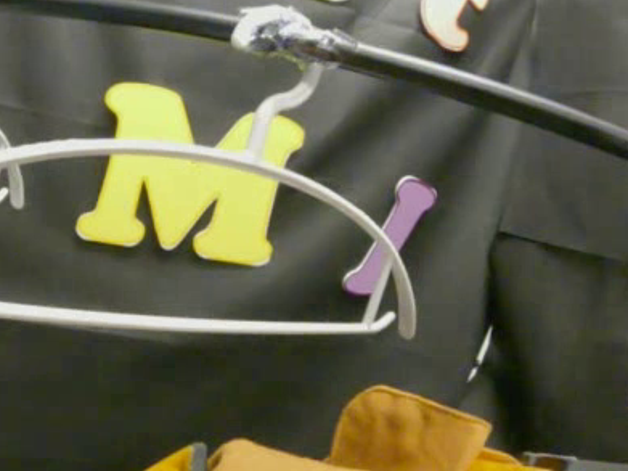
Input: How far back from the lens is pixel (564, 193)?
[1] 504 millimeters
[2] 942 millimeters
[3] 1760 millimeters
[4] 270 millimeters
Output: 2
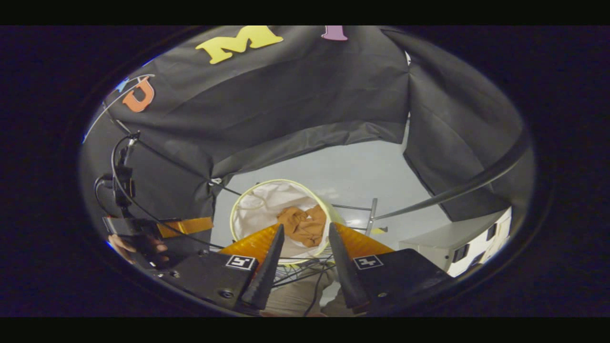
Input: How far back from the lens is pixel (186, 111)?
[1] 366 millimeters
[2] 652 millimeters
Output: 2
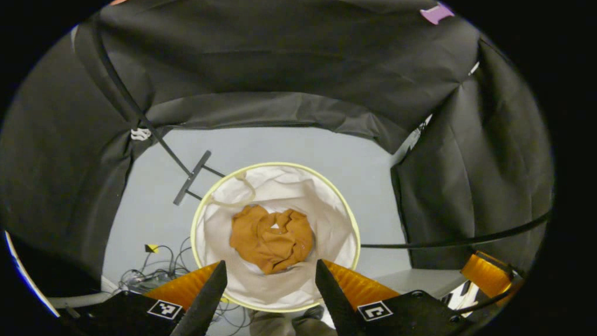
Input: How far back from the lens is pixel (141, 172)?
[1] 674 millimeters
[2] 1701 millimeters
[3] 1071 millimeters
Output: 1
